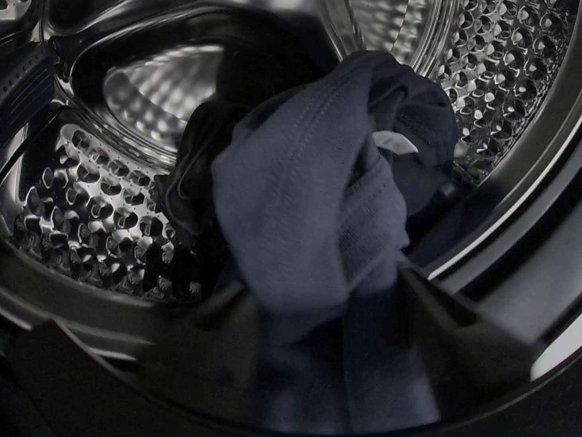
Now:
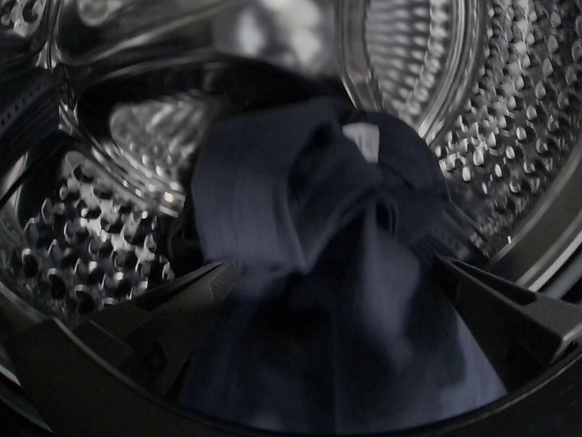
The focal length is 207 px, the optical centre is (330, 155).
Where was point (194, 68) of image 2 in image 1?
[182, 24]
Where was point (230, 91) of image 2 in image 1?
[218, 44]
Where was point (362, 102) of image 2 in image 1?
[345, 49]
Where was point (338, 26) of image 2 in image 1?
out of view
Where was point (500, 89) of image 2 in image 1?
[480, 38]
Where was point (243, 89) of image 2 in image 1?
[230, 41]
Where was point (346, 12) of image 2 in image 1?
out of view
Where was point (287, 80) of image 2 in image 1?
[272, 29]
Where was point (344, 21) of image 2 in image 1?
out of view
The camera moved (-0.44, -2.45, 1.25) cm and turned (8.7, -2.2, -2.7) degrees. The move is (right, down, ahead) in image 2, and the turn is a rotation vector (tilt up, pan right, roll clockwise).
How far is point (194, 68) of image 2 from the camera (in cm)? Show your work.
Same point in image 1: (182, 24)
Lens distortion: too large to triangulate
Depth by eye ≈ 14.5 cm
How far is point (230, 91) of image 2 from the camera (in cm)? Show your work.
Same point in image 1: (218, 44)
Lens distortion: too large to triangulate
Depth by eye ≈ 16.5 cm
